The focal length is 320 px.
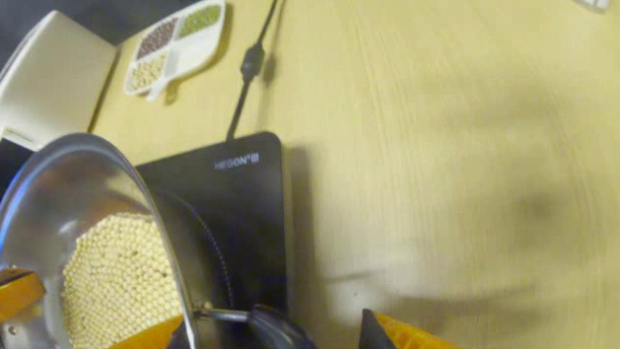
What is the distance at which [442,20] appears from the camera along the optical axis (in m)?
0.18

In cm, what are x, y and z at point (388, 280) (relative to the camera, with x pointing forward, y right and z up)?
(14.7, 4.1, -5.9)

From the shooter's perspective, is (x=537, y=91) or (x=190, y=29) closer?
(x=537, y=91)

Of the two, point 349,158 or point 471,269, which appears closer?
point 471,269

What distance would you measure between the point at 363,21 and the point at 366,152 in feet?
0.38

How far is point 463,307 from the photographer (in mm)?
130

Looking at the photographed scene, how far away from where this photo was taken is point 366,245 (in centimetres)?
15.7

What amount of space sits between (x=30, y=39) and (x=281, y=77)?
0.30 m

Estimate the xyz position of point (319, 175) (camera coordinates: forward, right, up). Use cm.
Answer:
(17.8, 0.6, -0.1)

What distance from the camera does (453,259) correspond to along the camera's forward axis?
0.458 ft

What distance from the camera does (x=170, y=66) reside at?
0.25 meters

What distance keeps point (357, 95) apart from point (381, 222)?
3.42 inches

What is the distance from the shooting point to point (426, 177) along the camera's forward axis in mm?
157

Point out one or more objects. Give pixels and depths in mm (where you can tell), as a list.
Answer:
- pot (58,191)
- cooktop (237,191)
- worktop (491,121): 153 mm

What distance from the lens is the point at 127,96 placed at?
0.902ft

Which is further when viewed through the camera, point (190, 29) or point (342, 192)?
point (190, 29)

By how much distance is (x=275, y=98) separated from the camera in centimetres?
20.5

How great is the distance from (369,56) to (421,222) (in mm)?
121
